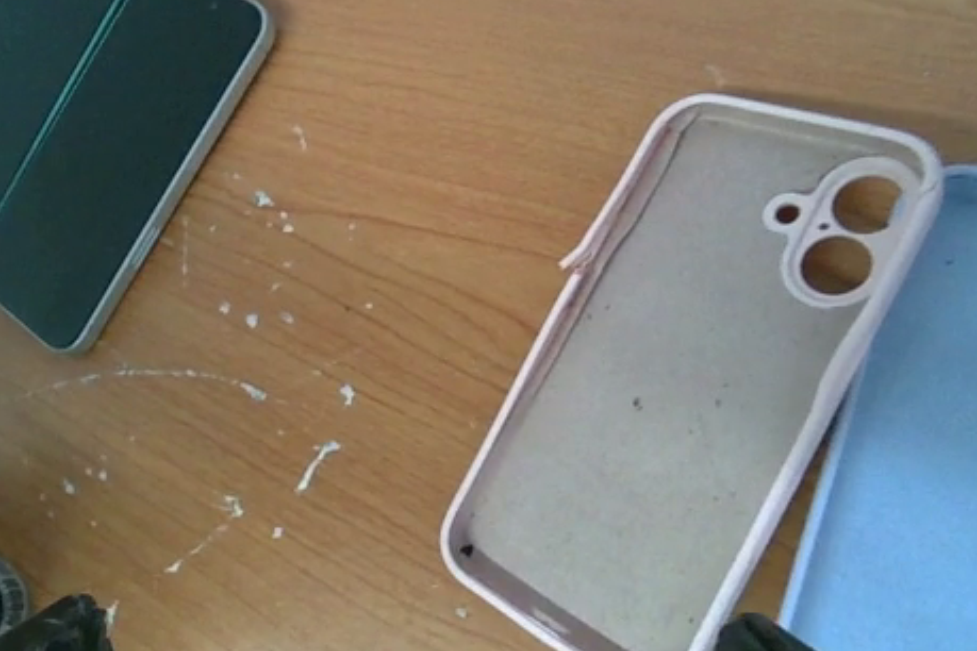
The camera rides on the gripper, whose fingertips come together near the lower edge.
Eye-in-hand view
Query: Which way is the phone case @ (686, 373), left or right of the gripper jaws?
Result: right
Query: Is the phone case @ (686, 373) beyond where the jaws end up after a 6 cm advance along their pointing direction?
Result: Yes
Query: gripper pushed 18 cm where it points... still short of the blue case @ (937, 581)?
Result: No
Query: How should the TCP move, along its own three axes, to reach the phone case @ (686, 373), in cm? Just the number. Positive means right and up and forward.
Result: 7, -3, 12
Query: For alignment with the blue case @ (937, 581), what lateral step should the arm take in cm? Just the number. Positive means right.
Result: 12
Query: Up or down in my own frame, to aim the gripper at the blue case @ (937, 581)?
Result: down
